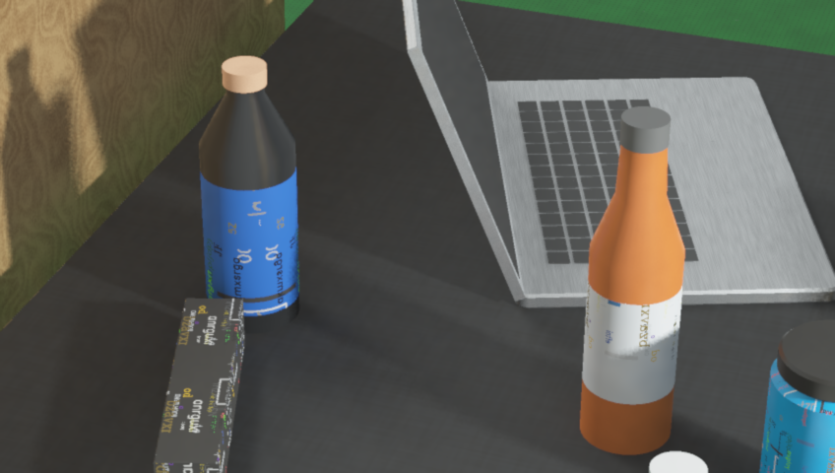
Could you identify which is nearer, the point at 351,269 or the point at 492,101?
the point at 351,269

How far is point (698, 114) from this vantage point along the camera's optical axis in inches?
69.99

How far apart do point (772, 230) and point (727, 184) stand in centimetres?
7.5

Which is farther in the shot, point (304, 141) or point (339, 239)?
point (304, 141)

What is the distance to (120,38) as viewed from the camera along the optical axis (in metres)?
1.742

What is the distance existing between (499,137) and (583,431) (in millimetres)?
400

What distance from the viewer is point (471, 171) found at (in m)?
1.478

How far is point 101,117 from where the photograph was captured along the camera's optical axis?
5.690 feet

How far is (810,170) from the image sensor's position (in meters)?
1.720

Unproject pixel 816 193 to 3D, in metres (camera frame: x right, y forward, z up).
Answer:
(0.316, 1.688, 0.034)

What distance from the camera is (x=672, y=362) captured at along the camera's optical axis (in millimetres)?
1366

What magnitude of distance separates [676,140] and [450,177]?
191 mm

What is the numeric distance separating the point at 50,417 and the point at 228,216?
182mm

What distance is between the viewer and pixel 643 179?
130.0 centimetres

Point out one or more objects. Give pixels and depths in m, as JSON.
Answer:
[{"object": "laptop", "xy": [568, 167], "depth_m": 1.696}]

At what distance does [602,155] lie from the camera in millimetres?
1713

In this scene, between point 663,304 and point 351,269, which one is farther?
point 351,269

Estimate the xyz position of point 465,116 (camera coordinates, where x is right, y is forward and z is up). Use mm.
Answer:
(35, 1554, 87)
